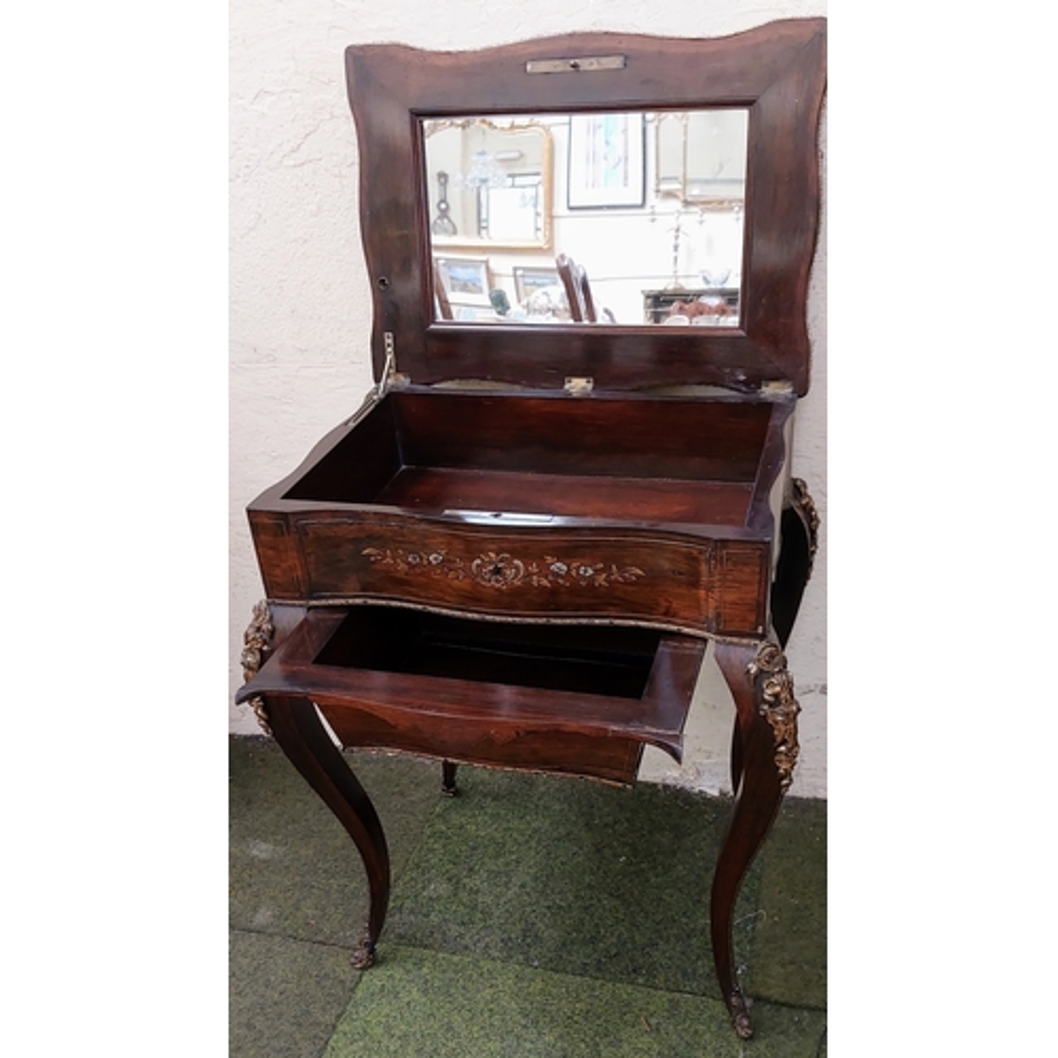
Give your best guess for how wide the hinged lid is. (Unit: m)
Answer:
0.6
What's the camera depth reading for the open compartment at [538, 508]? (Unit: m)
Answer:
1.9
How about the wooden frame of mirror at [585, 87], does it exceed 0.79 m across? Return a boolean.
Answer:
false
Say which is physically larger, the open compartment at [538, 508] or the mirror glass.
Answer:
open compartment
